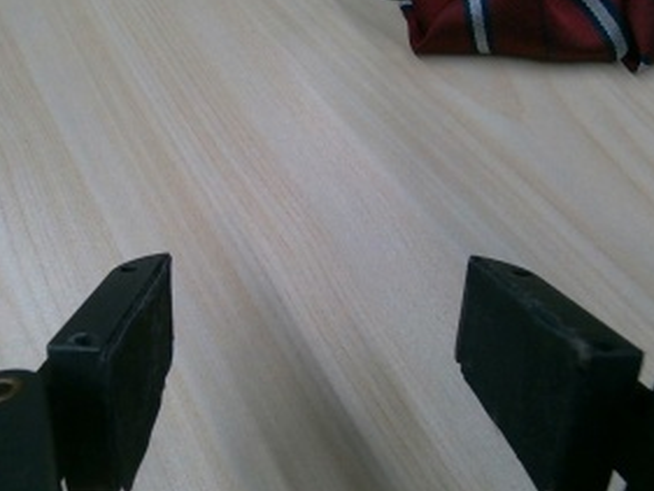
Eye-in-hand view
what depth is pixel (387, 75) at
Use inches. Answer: Approximately 7.0in.
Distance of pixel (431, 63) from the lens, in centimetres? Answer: Approximately 18.0cm.
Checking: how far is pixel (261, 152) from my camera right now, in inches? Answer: Approximately 6.5in.
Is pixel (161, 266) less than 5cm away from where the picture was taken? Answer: No.
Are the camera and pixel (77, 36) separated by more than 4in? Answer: Yes.
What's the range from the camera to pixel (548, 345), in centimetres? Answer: Approximately 7.5cm.
